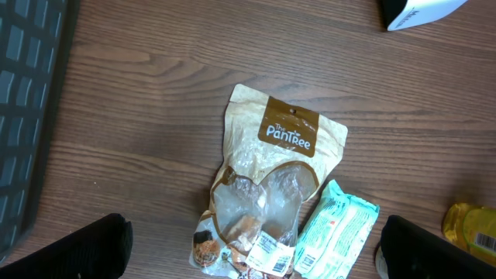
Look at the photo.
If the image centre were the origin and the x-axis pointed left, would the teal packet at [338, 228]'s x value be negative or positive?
negative
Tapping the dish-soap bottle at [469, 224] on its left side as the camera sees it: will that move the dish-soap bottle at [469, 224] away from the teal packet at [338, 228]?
yes
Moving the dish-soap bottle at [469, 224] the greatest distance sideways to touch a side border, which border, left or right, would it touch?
left
